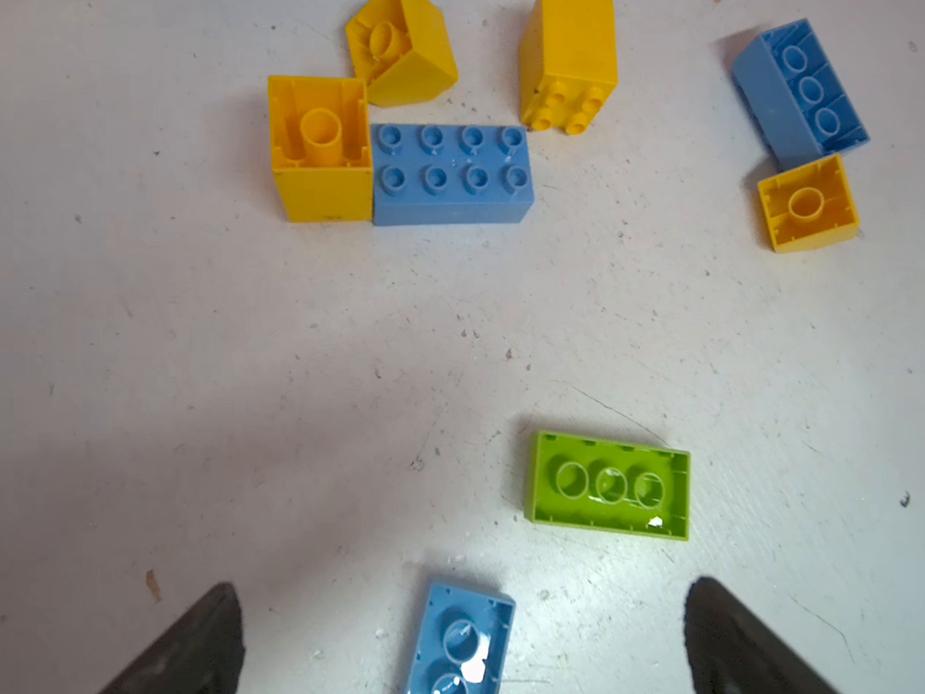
### Going by the photo, to move the small yellow brick at 806,201 to where the square yellow brick at 320,147 is, would you go right or left? Format: JSON
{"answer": "left"}

### Should the loose green brick at 609,487 go left or right if it is to be horizontally centred in this photo? Format: JSON
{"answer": "left"}

### The tipped blue brick at 800,91 needs to end up where the small yellow brick at 806,201 is; how far left/right, up/down and forward/back should it go by the camera's axes? Give it in cm. Count right and up and forward as positive. Format: JSON
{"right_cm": 0.1, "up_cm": -4.9, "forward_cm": -0.2}

### Along the image's horizontal axis, which side of the sloped yellow brick at 402,43 do the jaws fall on? Format: JSON
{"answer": "right"}

### For the gripper to reach the sloped yellow brick at 402,43, is the correct image-space direction down or up? Format: JSON
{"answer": "up"}

### Imagine someone sliding the tall yellow brick at 566,57 over to the square yellow brick at 320,147. Right or left, in the image? Format: JSON
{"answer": "left"}

### Is the studded blue brick at 450,176 past the 6 cm mark from the gripper's fingertips when measured in a straight line? Format: JSON
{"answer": true}

### To put the loose green brick at 609,487 at the upturned blue brick at 453,679, which way in the frame must it move? Answer with up or down. Format: JSON
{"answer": "down"}

